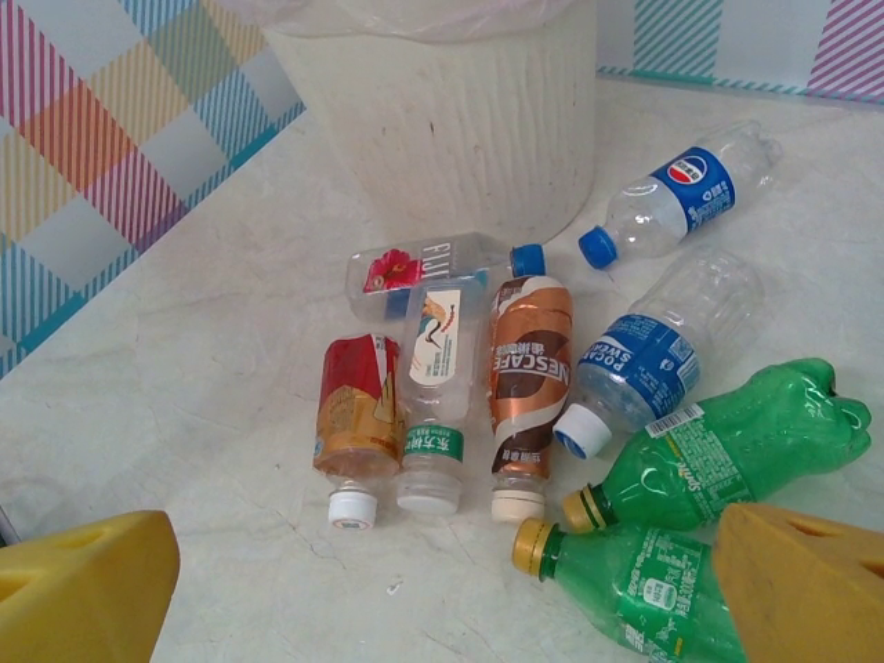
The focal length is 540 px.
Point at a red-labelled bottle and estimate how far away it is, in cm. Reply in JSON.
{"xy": [357, 406], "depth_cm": 36.3}
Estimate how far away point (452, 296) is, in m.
0.390
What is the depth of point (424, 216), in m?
0.438
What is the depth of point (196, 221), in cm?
66.2
